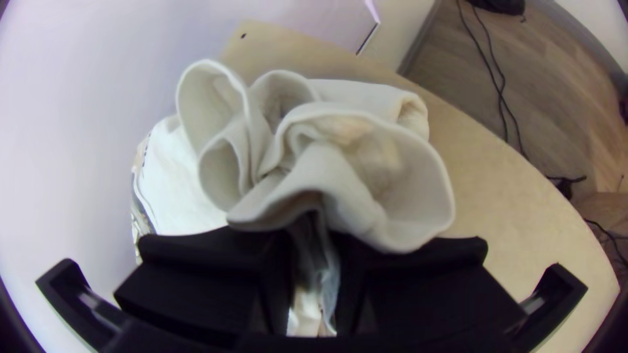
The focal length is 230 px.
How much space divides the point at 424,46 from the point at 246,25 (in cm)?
107.4

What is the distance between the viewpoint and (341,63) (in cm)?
15.1

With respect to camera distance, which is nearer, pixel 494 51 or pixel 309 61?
pixel 309 61

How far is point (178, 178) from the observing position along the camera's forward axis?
0.441 feet

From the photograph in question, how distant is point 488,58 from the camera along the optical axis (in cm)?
82.2

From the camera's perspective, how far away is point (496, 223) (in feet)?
0.306

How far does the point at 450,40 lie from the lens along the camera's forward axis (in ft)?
3.007

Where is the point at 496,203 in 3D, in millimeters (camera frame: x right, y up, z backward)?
(105, -31, -95)

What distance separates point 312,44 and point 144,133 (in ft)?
0.901

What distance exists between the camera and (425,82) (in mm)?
957

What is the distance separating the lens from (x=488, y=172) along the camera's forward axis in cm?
10.0

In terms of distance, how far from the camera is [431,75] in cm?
94.7

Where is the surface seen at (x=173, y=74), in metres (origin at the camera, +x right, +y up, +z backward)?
(-0.197, 0.106, -0.256)

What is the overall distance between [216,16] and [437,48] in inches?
42.74

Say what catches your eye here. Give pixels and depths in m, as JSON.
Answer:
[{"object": "wooden floor", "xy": [451, 79], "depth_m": 0.904}]

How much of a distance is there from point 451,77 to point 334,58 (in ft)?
3.386

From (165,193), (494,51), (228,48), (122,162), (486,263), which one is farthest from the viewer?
(494,51)

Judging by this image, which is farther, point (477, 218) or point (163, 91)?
point (163, 91)
